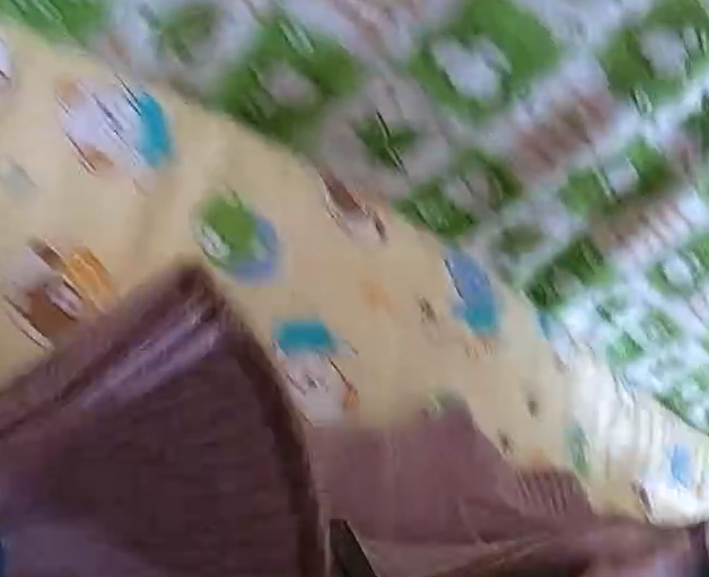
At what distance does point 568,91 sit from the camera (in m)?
0.216

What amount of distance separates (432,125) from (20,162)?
0.135 metres

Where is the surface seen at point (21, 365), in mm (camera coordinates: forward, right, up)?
(142, -77, -17)

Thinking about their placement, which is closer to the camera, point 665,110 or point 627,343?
point 665,110

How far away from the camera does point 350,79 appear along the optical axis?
0.700 ft

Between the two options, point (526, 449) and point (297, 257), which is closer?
point (297, 257)

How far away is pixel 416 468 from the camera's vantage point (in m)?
0.190

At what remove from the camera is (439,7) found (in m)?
0.192

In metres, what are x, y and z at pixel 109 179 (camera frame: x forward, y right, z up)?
(0.175, -0.066, 0.031)

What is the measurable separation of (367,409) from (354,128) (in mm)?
94

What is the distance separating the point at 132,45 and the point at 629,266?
226 millimetres

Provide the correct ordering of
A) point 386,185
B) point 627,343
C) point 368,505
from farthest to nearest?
point 627,343 > point 386,185 > point 368,505

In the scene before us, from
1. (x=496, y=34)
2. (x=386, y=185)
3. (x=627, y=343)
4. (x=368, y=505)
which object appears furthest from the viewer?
(x=627, y=343)

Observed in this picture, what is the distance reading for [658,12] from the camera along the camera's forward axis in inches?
7.45

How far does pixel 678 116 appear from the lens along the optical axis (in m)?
0.223

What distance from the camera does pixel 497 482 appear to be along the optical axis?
21.0 cm

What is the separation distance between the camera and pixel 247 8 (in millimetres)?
191

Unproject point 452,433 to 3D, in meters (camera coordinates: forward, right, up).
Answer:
(0.205, 0.032, -0.043)

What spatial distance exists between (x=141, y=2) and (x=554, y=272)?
20.3 centimetres

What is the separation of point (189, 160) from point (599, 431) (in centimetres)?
23.6

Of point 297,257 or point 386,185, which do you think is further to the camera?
point 386,185

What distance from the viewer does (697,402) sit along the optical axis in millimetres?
399

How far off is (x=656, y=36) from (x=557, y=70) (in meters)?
0.038
